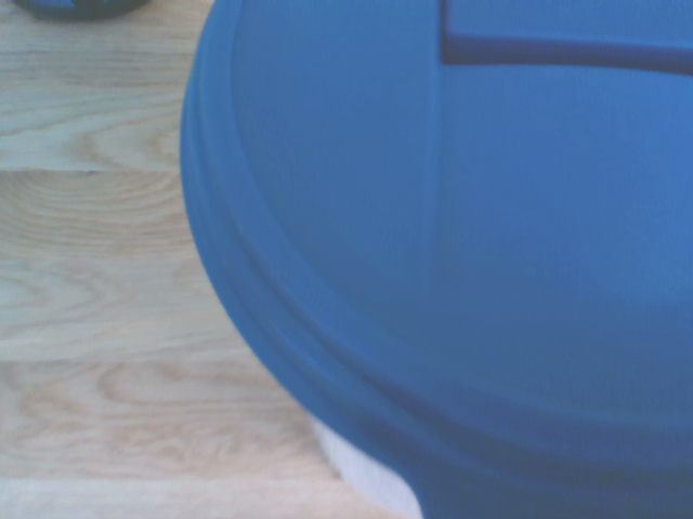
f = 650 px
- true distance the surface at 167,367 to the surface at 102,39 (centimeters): 19.9
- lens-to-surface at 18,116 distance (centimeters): 35.6
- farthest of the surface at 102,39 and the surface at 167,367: surface at 102,39
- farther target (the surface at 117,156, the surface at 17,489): surface at 117,156
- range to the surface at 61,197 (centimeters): 33.7
